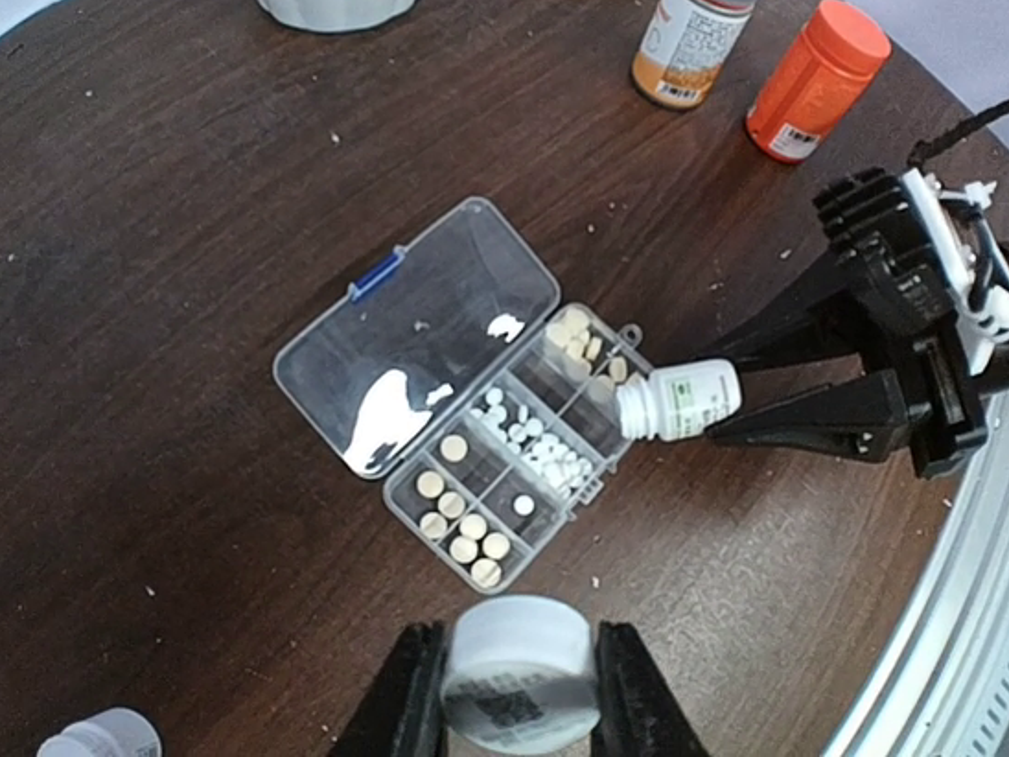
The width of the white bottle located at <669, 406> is 0.027 m.
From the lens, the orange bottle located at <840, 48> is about 0.294 m away.
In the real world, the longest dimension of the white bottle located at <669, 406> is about 0.048 m.
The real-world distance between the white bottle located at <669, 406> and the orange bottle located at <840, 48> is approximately 0.236 m.
